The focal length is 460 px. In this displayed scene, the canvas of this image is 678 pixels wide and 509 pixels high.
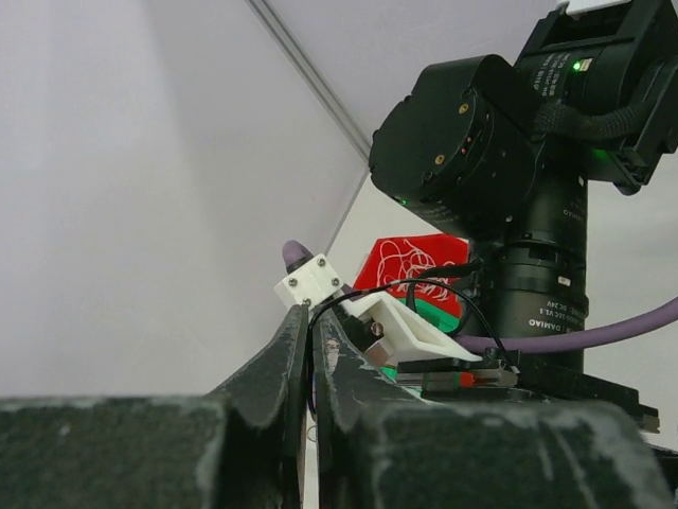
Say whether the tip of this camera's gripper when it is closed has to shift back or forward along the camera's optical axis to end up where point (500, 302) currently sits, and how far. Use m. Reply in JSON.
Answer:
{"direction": "forward", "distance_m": 0.067}

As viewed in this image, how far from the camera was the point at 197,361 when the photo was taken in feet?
2.614

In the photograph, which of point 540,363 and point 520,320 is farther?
point 520,320

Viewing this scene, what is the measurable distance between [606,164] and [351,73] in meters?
0.870

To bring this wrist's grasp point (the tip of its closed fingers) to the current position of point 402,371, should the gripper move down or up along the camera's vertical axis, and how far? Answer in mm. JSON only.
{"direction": "down", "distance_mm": 32}

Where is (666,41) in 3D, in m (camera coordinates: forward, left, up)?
(0.222, -0.155, 0.100)

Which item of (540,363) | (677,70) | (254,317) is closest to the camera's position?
(540,363)

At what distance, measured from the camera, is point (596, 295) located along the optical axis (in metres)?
0.589

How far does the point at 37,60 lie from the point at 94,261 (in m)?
0.307

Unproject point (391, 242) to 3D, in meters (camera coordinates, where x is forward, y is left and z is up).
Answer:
(0.780, -0.087, 0.020)

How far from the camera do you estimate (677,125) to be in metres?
0.219

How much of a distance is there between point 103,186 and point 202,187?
0.580 ft

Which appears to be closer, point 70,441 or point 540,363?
point 70,441

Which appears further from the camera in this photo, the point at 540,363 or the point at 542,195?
the point at 542,195

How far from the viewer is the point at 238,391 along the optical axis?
0.257 ft

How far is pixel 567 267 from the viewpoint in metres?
0.217

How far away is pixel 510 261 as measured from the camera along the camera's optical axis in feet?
0.721

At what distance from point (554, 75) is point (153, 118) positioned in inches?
27.61

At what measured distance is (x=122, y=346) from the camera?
0.703 m

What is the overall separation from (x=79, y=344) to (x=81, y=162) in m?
0.276

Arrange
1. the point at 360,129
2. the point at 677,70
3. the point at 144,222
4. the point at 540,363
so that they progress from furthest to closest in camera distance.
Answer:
the point at 360,129 > the point at 144,222 > the point at 677,70 > the point at 540,363

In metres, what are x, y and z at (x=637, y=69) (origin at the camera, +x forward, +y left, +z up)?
(0.215, -0.136, 0.085)

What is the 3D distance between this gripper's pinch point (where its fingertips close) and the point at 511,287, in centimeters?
11.1

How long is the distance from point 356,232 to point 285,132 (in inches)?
10.47

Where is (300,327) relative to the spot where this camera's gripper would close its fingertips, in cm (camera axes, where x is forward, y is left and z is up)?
(-3.1, 0.1, 0.0)

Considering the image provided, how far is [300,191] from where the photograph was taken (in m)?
1.003

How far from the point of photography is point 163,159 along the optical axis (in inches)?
30.72
